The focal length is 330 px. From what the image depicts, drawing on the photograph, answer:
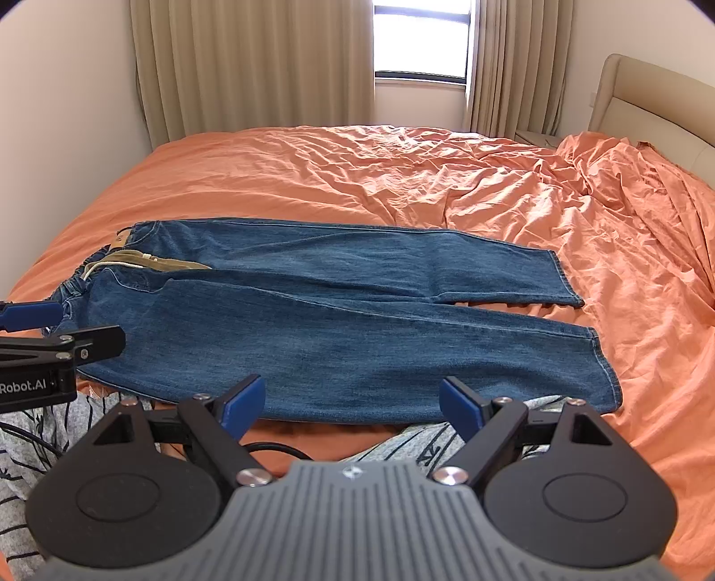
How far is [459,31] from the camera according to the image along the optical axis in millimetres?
1513

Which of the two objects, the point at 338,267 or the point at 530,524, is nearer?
the point at 530,524

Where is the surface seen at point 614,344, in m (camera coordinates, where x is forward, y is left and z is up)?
(0.421, -0.423, -0.069)

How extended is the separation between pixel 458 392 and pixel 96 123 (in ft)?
6.388

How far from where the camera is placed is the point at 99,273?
0.513 meters

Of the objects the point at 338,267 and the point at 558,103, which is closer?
the point at 338,267

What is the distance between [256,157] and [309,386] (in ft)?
2.724

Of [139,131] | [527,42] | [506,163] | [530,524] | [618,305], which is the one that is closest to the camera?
[530,524]

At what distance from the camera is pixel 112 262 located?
525 millimetres

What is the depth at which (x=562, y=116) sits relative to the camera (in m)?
1.635

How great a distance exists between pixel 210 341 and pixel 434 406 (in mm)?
309

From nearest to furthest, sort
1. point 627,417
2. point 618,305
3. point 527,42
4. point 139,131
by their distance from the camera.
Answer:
point 627,417
point 618,305
point 527,42
point 139,131

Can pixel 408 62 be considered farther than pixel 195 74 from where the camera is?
Yes

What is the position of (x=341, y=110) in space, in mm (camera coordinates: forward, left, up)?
(1681, 71, 1084)

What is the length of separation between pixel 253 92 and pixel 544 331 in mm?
1856

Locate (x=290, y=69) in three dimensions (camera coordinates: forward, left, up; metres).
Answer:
(1.502, 0.352, 1.278)

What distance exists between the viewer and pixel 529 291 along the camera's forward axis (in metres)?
0.503

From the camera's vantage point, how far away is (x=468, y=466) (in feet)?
0.200

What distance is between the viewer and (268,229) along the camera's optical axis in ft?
2.143

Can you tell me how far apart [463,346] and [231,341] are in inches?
12.30

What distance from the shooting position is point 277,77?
150.6cm

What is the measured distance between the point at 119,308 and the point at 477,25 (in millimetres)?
2065

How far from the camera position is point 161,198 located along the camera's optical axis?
0.733m
